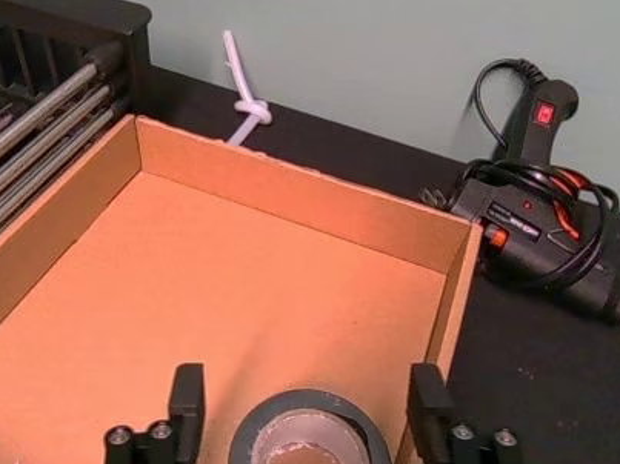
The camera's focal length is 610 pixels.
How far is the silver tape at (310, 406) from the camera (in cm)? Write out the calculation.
True span ≈ 5.7 cm
Edge pixels: (229, 453), (387, 449)
Apparent span = √((387 - 229)² + (453 - 449)²) = 158 px
Distance from the camera = focal length × true span / apparent span = 610 × 5.7 / 158 = 22.0 cm
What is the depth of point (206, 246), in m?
0.32
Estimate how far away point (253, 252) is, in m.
0.32
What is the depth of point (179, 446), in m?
0.16
